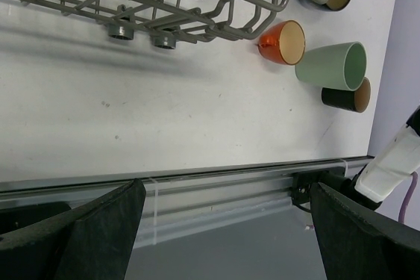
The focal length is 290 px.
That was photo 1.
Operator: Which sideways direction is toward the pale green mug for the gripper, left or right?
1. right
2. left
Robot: 1
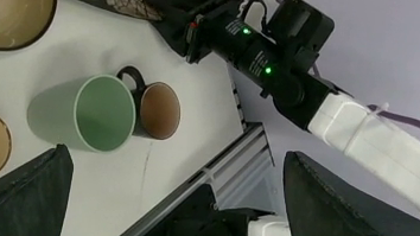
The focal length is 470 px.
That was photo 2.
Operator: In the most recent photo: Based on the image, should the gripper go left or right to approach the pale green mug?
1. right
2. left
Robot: 2
